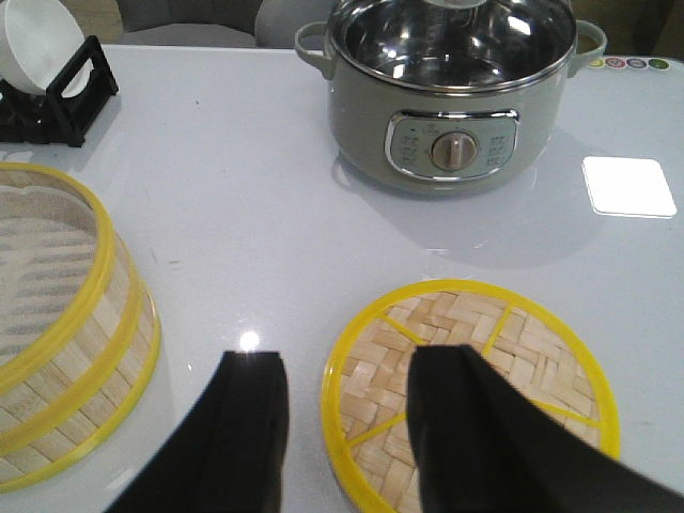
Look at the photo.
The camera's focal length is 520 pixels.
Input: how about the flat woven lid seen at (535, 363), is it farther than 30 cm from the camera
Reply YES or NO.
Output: YES.
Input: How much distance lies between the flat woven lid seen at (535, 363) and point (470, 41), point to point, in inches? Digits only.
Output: 12.7
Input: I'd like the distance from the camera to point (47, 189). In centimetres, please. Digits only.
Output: 42.5
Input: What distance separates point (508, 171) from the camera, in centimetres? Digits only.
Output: 52.5
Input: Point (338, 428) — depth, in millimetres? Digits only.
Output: 386
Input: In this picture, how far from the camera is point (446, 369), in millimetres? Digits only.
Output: 105
